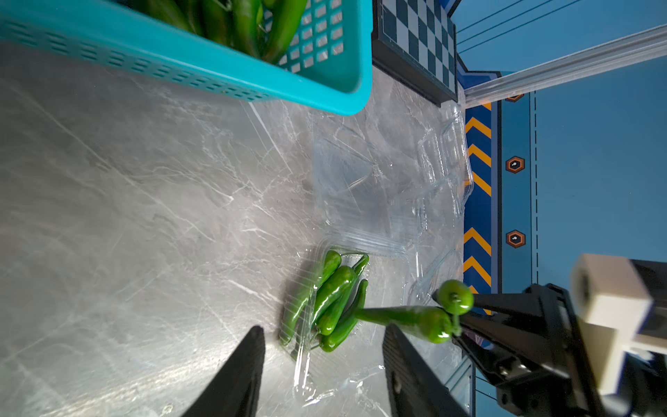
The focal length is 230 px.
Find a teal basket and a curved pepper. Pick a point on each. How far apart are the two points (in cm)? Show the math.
Teal basket: at (103, 44), depth ~ 7.5 cm
Curved pepper: at (327, 322), depth ~ 25.3 cm
Offset across the image ~ 18.3 cm
Depth offset = 25.3 - 7.5 = 17.8 cm
Total distance = sqrt(offset across the image**2 + depth offset**2) = sqrt(18.3**2 + 17.8**2) = 25.5 cm
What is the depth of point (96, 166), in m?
0.144
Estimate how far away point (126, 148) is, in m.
0.154
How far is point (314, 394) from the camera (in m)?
0.267
